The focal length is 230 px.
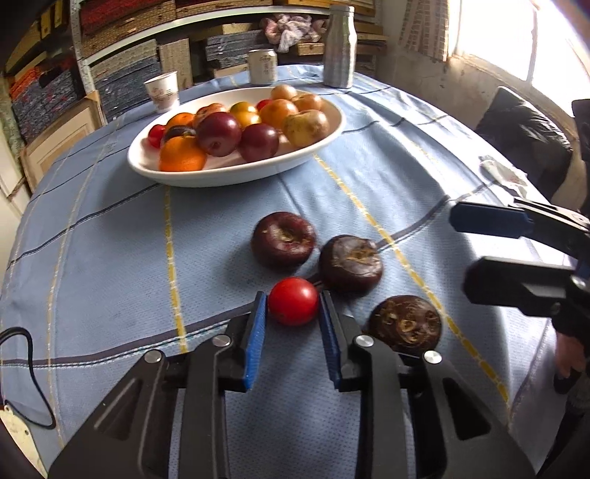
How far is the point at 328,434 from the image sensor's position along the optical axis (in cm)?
8.3

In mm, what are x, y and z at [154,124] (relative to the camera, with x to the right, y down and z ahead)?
(-188, -162, 237)

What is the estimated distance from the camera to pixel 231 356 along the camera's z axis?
2.86 inches

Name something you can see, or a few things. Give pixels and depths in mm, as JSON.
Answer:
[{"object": "small round red tomato", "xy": [293, 301], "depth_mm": 109}]

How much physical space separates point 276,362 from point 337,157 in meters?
0.203

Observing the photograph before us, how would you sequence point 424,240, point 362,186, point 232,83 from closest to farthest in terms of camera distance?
point 424,240, point 362,186, point 232,83

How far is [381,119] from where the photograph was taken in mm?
299

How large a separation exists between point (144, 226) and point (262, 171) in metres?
0.116

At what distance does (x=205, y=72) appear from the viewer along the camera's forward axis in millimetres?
1016

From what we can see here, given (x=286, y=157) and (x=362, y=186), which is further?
(x=362, y=186)

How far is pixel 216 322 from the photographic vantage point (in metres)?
0.126

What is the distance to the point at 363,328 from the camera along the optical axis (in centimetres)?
12.2

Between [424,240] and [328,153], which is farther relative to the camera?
[328,153]

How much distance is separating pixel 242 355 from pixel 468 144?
0.429 meters

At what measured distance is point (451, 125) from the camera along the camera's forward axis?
0.992ft

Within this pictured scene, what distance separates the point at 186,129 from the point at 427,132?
1.134ft

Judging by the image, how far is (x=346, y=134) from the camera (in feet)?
0.859

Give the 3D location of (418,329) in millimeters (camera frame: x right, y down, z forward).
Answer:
(64, 44, 95)
